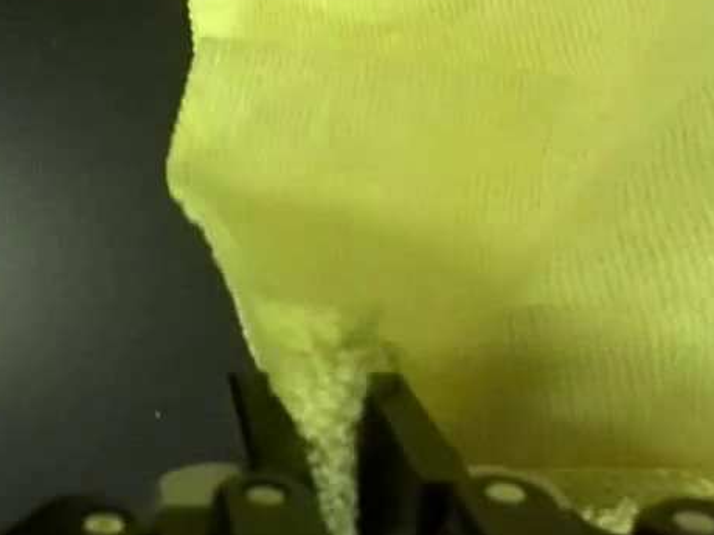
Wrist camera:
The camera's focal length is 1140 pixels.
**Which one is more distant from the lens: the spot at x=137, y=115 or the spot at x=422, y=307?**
The spot at x=137, y=115.

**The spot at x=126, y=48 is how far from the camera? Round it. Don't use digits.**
Ten inches.

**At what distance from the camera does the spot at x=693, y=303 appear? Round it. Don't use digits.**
Eight inches.

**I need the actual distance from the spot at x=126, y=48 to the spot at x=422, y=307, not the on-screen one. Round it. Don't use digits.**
Four inches.

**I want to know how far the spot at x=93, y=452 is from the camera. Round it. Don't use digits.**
Eleven inches.

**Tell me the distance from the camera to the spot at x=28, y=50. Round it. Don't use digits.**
Ten inches.

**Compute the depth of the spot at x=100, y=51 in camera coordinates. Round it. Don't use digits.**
Ten inches.

